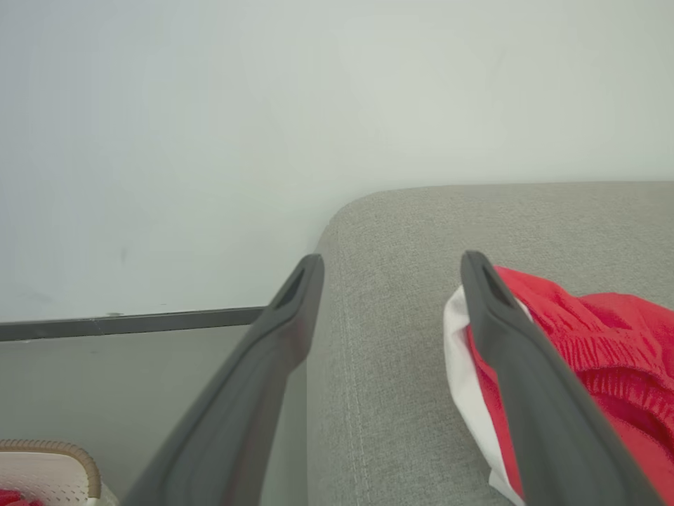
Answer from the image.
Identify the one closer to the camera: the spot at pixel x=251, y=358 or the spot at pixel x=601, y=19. the spot at pixel x=251, y=358
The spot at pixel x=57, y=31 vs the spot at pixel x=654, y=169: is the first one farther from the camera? no
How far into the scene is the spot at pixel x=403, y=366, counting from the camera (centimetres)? approx. 21.3 centimeters
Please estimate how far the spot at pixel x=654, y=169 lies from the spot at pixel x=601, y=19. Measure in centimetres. approx. 24.9 centimeters
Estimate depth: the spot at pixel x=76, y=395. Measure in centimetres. approx. 56.1 centimeters
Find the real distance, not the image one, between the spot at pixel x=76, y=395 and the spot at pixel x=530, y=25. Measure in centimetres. approx. 77.9 centimeters
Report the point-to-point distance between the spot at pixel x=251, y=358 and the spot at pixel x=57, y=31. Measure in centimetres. approx. 45.1 centimeters
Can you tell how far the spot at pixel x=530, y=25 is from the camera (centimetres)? approx. 32.4 centimeters
